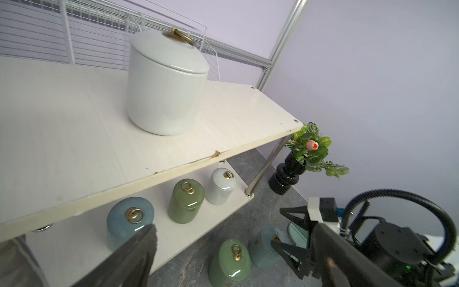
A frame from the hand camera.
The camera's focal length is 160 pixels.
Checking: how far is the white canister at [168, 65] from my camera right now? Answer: Approximately 13.4 centimetres.
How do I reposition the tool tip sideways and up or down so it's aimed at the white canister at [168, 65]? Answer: Left: 5.3 centimetres, then up: 8.1 centimetres.
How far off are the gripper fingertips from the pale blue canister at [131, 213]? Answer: Approximately 27.2 centimetres.
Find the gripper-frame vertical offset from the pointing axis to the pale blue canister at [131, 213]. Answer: Down: 14.9 centimetres.
